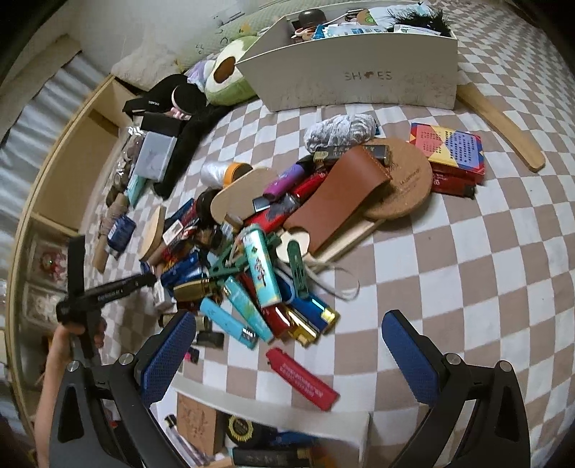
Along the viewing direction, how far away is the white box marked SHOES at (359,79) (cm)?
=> About 21.8 centimetres
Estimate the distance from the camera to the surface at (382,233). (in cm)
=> About 19.3 centimetres
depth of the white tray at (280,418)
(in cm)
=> About 13.9 centimetres
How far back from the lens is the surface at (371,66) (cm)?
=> About 19.2 centimetres
